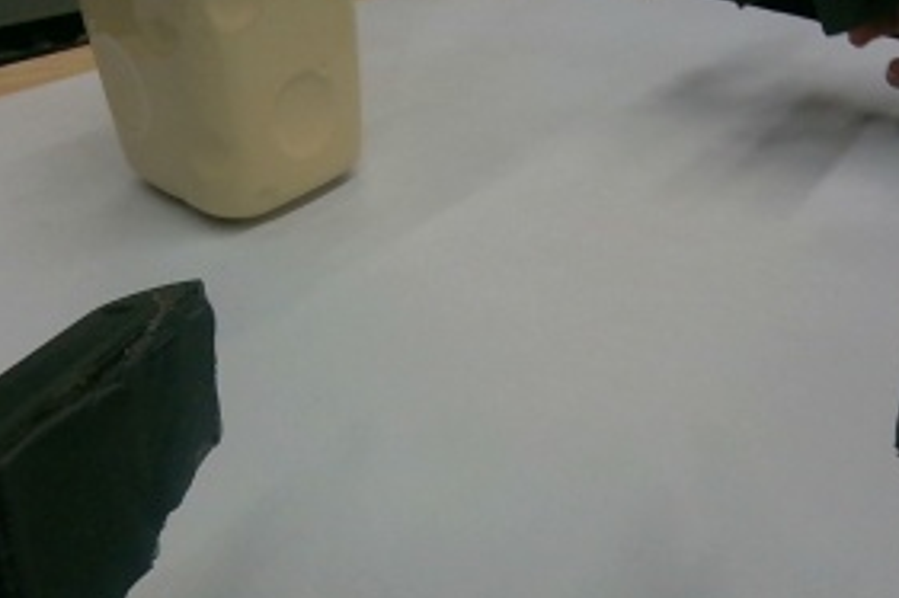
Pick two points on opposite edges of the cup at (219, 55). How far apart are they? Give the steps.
Physical size ≈ 9.7 cm
Opposite edges: (98, 61), (356, 49)
Size in pixels = √((356 - 98)² + (61 - 49)²) = 258 px
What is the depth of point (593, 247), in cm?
28.7
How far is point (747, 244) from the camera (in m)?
0.30
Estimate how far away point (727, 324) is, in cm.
25.3
